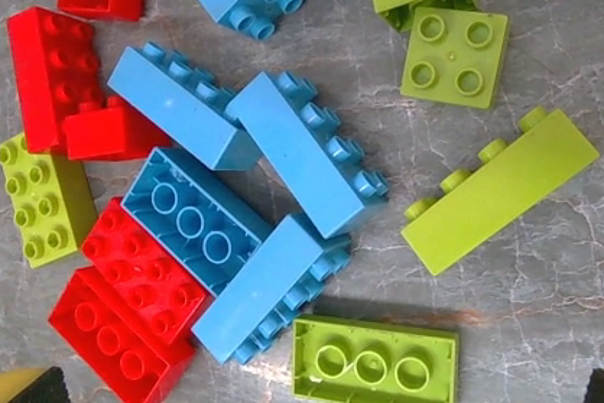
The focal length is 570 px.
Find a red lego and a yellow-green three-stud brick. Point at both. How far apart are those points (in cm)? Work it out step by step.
Red lego: at (54, 57), depth ≈ 25.1 cm
Yellow-green three-stud brick: at (48, 189), depth ≈ 26.6 cm
Gap across the image ≈ 6.0 cm
Depth gap = 26.6 − 25.1 = 1.5 cm
Distance = √(gap across the image² + depth gap²) = √(6.0² + 1.5²) = 6.2 cm
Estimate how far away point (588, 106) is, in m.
0.196
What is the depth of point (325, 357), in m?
0.226
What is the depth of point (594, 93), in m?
0.195
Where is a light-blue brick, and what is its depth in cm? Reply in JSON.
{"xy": [285, 273], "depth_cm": 20.6}
